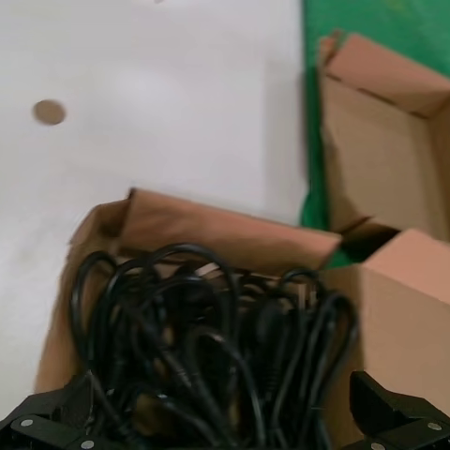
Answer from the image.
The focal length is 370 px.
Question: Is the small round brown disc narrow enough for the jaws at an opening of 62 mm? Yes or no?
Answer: Yes

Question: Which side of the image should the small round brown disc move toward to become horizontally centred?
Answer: right

